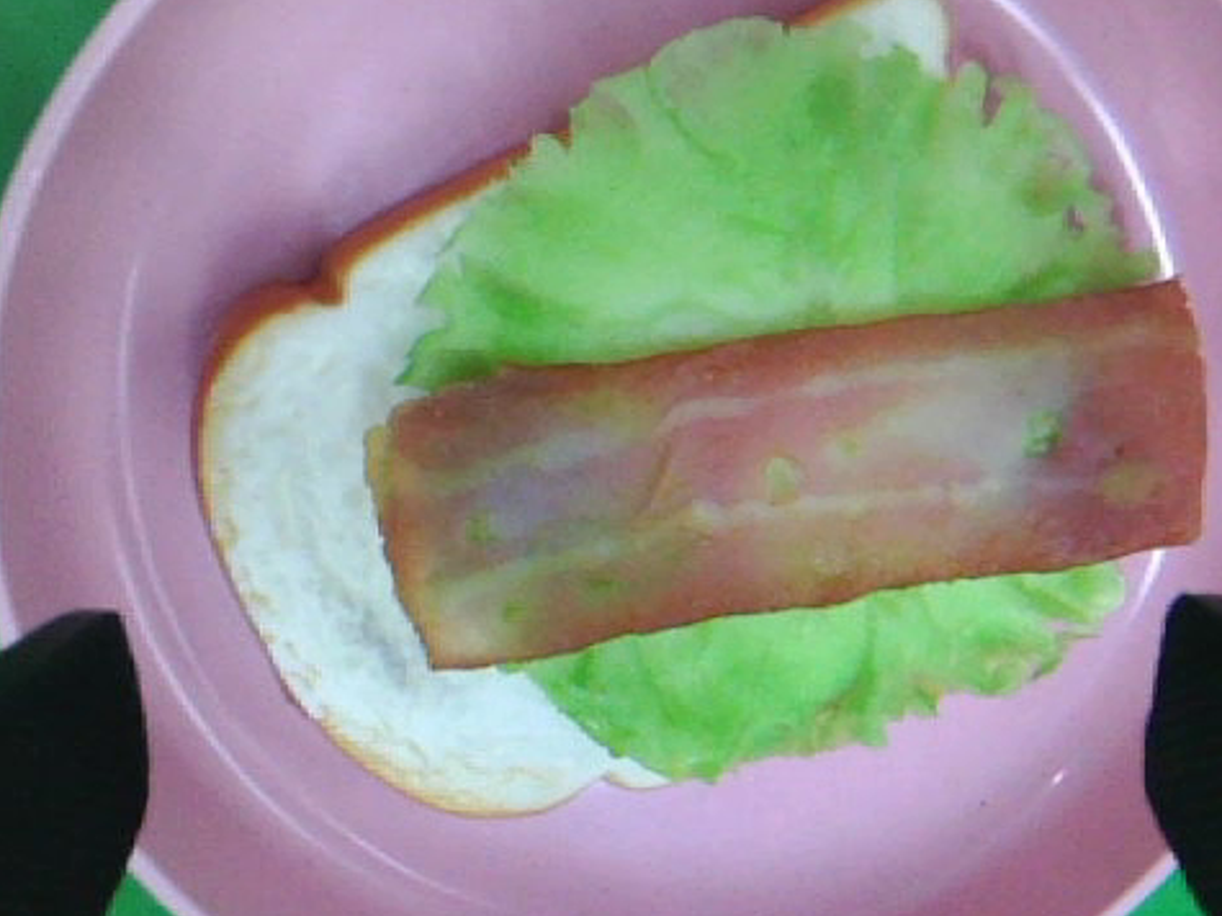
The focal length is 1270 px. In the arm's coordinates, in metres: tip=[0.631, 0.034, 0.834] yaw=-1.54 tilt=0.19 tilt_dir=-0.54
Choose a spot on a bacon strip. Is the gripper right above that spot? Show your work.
Bacon strip: pixel (567, 508)
Going straight down, the gripper lands at: (589, 481)
Gap right in the image ≈ -0.003 m
Gap up in the image ≈ -0.004 m
Image right, in the arm's axes = (cos(yaw), sin(yaw)) = (cos(-1.54), sin(-1.54)) = (0.031, -1.000)
Image up, in the arm's axes = (-sin(yaw), cos(yaw)) = (1.000, 0.031)
Move = gap right · image right + gap up · image up = -0.003 · (0.031, -1.000) + (-0.004) · (1.000, 0.031) = (-0.004, 0.003) m
Target = tip + move = (0.631, 0.034) + (-0.004, 0.003) = (0.627, 0.037) m
Distance to move = √((-0.004)² + 0.003²) = 0.005 m
Lined up (within 0.02 m)? 0.005 < 0.02, so yes
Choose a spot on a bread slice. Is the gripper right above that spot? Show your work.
Bread slice: pixel (310, 353)
Going straight down, the gripper lands at: (589, 481)
Gap right in the image ≈ -0.040 m
Gap up in the image ≈ 0.018 m
Image right, in the arm's axes = (cos(yaw), sin(yaw)) = (cos(-1.54), sin(-1.54)) = (0.031, -1.000)
Image up, in the arm's axes = (-sin(yaw), cos(yaw)) = (1.000, 0.031)
Move = gap right · image right + gap up · image up = -0.040 · (0.031, -1.000) + 0.018 · (1.000, 0.031) = (0.017, 0.041) m
Target = tip + move = (0.631, 0.034) + (0.017, 0.041) = (0.648, 0.075) m
Distance to move = √(0.017² + 0.041²) = 0.044 m
Lined up (within 0.02 m)? 0.044 ≥ 0.02, so no
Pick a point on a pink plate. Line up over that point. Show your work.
Pink plate: pixel (397, 3)
Going straight down, the gripper lands at: (589, 481)
Gap right in the image ≈ -0.028 m
Gap up in the image ≈ 0.068 m
Image right, in the arm's axes = (cos(yaw), sin(yaw)) = (cos(-1.54), sin(-1.54)) = (0.031, -1.000)
Image up, in the arm's axes = (-sin(yaw), cos(yaw)) = (1.000, 0.031)
Move = gap right · image right + gap up · image up = -0.028 · (0.031, -1.000) + 0.068 · (1.000, 0.031) = (0.067, 0.030) m
Target = tip + move = (0.631, 0.034) + (0.067, 0.030) = (0.698, 0.064) m
Distance to move = √(0.067² + 0.030²) = 0.073 m
Lined up to begin with (within 0.02 m)? 0.073 ≥ 0.02, so no
